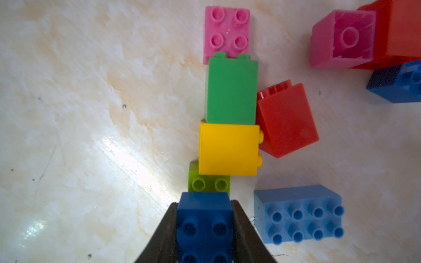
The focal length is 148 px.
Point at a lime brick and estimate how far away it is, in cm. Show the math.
Position in the image: (208, 183)
Opposite edges: (188, 176), (230, 177)
Apparent size = √((230 − 188)² + (177 − 176)²) = 42 px
Actual size ≈ 3.0 cm
Depth = focal length × actual size / apparent size = 148 × 3.0 / 42 = 10.6 cm
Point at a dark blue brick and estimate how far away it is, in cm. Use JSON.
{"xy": [205, 223], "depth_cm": 7.9}
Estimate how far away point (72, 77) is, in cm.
11.7
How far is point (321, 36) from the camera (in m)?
0.112
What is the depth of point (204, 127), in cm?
9.5
